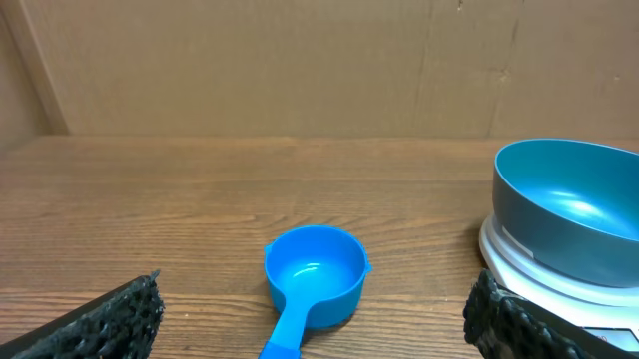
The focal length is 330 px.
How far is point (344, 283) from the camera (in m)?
0.297
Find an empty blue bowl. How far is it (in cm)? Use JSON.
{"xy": [569, 207], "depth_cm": 34.3}
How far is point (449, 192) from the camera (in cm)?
44.4
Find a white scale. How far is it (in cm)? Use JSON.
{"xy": [538, 268], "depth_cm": 27.1}
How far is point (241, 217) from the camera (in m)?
0.399
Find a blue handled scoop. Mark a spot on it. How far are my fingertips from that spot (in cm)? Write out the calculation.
Where the fingertips would meet: pixel (317, 294), depth ≈ 9.5 cm
Blue handled scoop: pixel (312, 277), depth ≈ 30.9 cm
Ahead = object depth - fingertip depth = 30.9 - 9.5 = 21.4 cm
Right of the fingertips ≈ -0.7 cm
Down from the fingertips ≈ 5.9 cm
Total distance = sqrt(ahead^2 + right^2 + down^2) = sqrt(21.4^2 + (-0.7)^2 + 5.9^2) = 22.2 cm
